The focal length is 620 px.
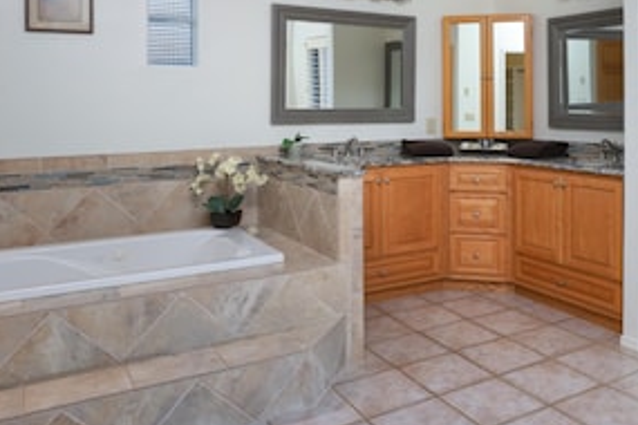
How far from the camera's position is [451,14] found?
491cm

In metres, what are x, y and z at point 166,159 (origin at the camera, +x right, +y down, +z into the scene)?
(-0.95, -0.37, 4.21)

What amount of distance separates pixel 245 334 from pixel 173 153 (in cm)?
158

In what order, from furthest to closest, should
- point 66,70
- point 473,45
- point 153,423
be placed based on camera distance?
point 473,45
point 66,70
point 153,423

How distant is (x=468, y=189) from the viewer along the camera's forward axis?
4477 mm

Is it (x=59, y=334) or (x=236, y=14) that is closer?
(x=59, y=334)

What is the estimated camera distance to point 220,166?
4.10m

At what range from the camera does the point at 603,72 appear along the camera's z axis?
403 centimetres

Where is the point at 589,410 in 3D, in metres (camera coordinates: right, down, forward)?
(1.22, 0.88, 2.76)

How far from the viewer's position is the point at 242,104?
438 centimetres

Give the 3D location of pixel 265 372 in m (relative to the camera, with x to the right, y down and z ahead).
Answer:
(-0.20, 0.66, 2.88)

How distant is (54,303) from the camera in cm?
288

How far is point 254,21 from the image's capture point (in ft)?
14.2

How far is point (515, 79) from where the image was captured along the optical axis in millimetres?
4673

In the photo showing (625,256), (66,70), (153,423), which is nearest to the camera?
(153,423)

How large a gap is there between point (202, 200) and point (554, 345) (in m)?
2.38

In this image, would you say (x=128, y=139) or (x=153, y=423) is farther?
(x=128, y=139)

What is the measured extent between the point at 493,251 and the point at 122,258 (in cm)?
247

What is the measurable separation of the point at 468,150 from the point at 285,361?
97.5 inches

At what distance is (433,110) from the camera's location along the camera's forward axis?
16.4 ft

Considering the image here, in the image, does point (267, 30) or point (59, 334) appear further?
point (267, 30)

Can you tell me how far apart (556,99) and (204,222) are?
107 inches

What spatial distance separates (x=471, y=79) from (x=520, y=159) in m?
0.91
